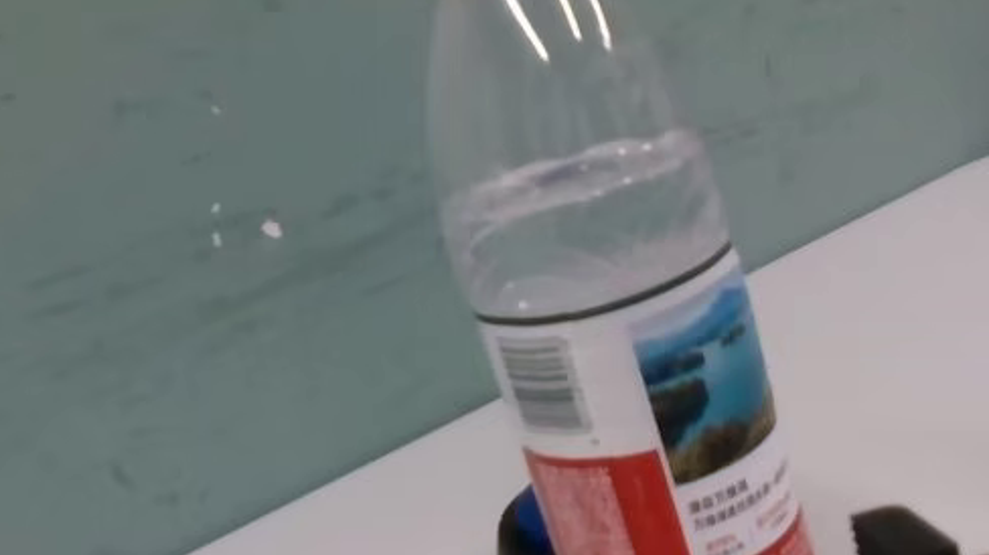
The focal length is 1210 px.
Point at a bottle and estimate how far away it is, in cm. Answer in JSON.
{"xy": [580, 207], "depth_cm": 27.0}
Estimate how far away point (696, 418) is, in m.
0.282
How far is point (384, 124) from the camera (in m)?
0.573
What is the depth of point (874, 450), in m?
0.442
